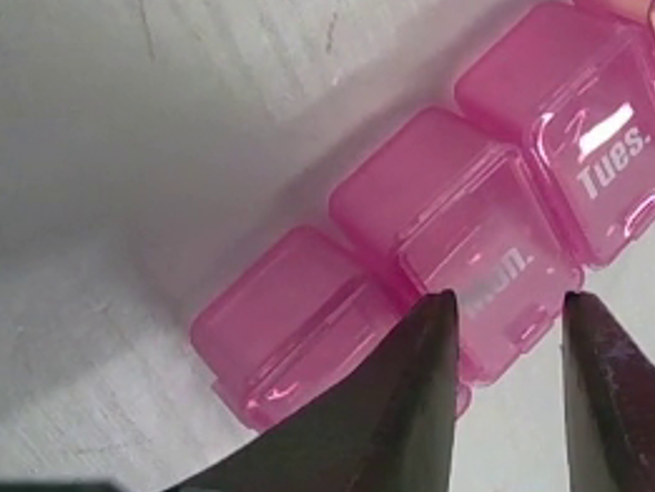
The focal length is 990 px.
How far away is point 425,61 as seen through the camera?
0.159 meters

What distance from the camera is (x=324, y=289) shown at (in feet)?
0.475

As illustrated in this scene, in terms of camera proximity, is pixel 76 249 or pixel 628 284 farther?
pixel 628 284

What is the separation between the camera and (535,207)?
156mm

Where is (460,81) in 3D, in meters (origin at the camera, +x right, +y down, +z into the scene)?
(0.022, -0.027, 0.162)

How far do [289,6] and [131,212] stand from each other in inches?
1.43

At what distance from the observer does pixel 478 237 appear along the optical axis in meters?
0.151

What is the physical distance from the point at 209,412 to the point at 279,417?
2.8 centimetres

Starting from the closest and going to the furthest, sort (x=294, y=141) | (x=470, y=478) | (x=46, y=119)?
(x=46, y=119) → (x=294, y=141) → (x=470, y=478)

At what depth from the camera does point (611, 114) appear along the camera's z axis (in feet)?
0.513

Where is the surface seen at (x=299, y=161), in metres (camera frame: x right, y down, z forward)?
(-0.004, -0.013, 0.155)

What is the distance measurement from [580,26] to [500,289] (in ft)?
0.148

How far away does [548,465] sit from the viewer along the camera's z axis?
0.224 meters

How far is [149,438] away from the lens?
0.163 m

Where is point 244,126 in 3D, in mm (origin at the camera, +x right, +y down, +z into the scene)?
(-12, -17, 148)

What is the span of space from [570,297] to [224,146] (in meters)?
0.055

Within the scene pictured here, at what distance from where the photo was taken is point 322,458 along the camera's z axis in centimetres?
8.8

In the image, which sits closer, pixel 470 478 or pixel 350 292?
pixel 350 292

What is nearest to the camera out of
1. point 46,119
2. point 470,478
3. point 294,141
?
point 46,119

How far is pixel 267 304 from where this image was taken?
14.9 cm

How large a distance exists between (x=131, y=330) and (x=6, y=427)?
0.021 meters

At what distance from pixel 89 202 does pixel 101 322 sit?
0.062 feet

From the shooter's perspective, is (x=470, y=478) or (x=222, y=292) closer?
(x=222, y=292)
